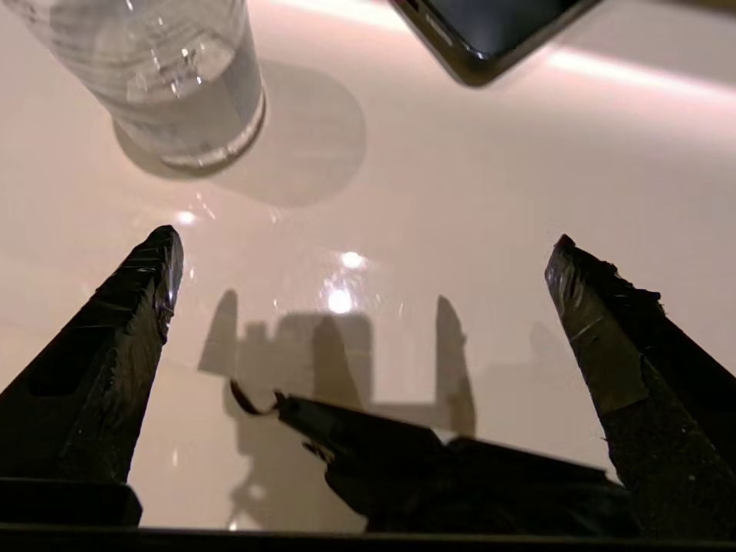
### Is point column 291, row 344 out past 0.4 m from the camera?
nope

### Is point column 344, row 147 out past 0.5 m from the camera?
nope

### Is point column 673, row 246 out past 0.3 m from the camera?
nope

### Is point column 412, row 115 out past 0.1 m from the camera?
yep

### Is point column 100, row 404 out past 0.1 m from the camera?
nope

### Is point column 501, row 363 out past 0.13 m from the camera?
yep

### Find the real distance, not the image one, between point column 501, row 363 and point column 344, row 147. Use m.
0.128

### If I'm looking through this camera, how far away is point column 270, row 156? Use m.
0.239

